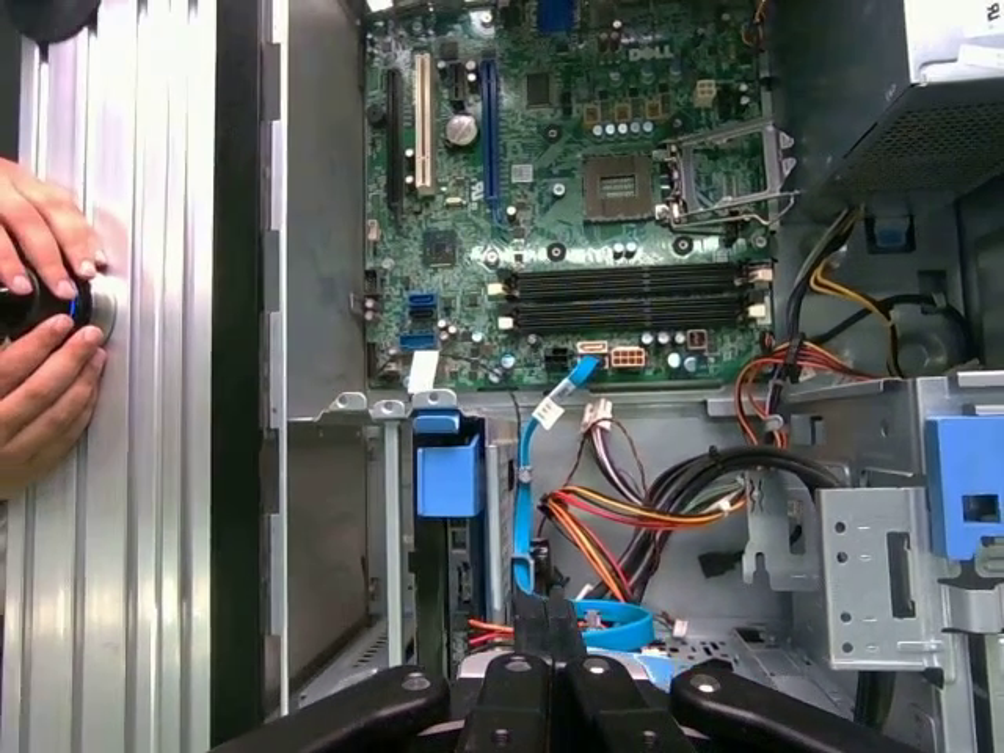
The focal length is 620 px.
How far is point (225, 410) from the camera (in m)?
0.229
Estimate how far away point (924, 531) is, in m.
0.205
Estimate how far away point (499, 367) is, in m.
0.372
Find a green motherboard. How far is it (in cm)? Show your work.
Location: (531, 247)
Endpoints: (367, 194), (763, 194)
Size in pixels = 763 - 367 = 396 px
Actual size ≈ 23.6 cm
Depth = focal length · actual size / size in pixels = 620 · 23.6 / 396 = 36.9 cm
